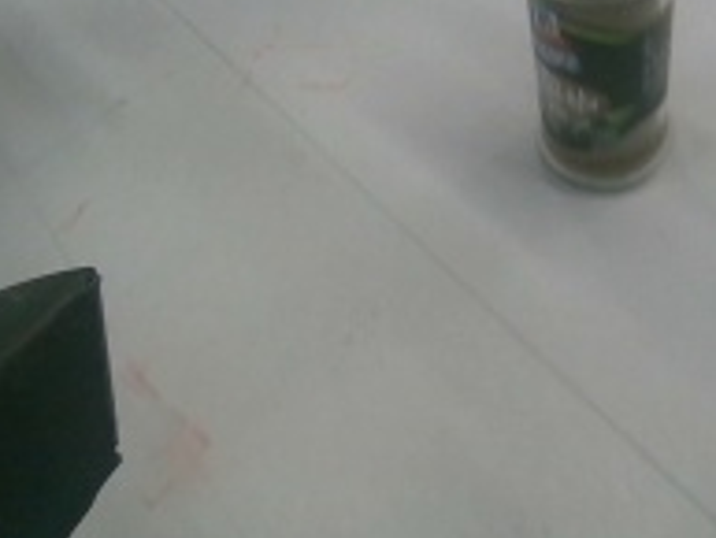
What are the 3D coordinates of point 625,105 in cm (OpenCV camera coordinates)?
(7.4, -4.5, 21.7)

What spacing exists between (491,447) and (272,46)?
19.0cm

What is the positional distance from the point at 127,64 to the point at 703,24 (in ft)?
0.745

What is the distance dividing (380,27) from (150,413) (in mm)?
170

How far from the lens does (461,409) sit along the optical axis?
0.220m

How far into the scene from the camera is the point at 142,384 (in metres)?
0.251

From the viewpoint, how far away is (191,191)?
0.957 ft

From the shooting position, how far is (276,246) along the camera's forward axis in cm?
26.7

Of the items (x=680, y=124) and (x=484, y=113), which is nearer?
(x=680, y=124)

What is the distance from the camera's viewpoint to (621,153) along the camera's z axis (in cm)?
23.4

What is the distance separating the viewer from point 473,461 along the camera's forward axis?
0.211 meters

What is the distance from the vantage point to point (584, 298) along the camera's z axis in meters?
0.229

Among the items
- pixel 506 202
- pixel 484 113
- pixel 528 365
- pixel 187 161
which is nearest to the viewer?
pixel 528 365

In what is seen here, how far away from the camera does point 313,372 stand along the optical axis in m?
0.238

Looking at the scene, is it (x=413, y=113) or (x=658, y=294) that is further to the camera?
(x=413, y=113)

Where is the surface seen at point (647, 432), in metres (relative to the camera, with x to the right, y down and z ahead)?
(0.075, 0.042, 0.203)

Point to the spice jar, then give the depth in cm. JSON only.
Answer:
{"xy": [599, 31], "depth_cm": 19.5}

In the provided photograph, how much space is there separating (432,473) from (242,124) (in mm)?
155
